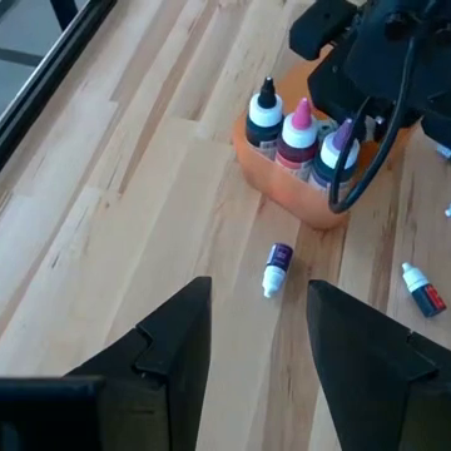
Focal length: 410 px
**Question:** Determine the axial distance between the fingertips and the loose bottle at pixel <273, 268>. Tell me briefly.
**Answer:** 221 millimetres along the approach axis.

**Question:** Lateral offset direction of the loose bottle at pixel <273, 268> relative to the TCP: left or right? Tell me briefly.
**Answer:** Right for the loose bottle at pixel <273, 268>.

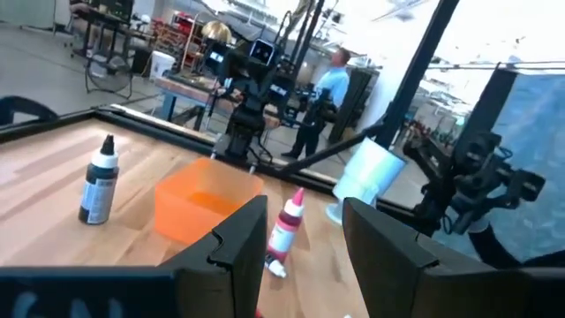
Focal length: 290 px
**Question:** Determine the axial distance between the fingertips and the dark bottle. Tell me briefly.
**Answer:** 225 millimetres along the approach axis.

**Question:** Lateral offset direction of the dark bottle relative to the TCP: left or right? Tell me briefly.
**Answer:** Left for the dark bottle.

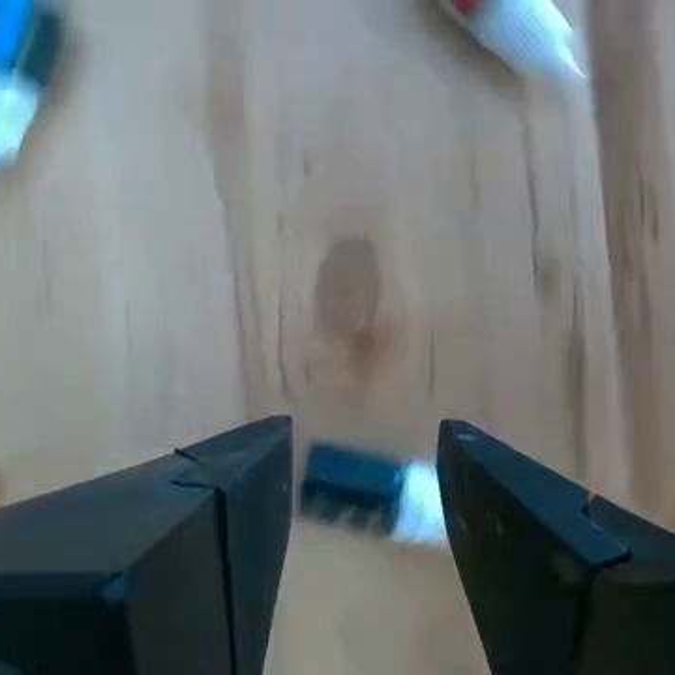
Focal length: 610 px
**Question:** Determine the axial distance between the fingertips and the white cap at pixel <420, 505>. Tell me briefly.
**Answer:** 32 millimetres along the approach axis.

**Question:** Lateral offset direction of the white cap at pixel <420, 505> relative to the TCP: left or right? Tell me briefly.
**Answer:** Right for the white cap at pixel <420, 505>.

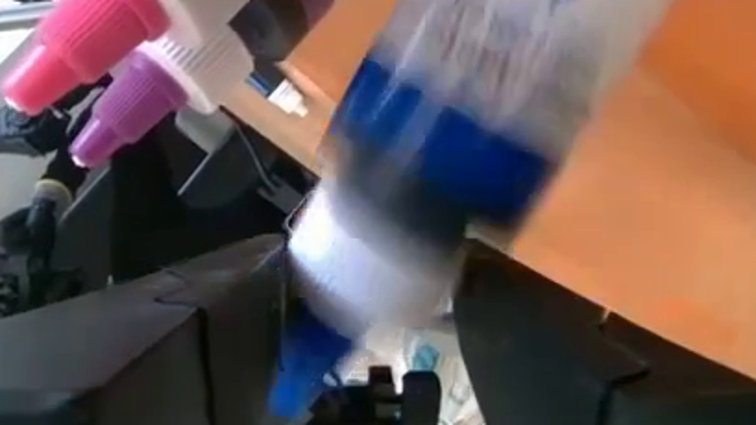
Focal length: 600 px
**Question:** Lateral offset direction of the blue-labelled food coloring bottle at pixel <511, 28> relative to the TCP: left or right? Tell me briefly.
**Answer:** Right for the blue-labelled food coloring bottle at pixel <511, 28>.

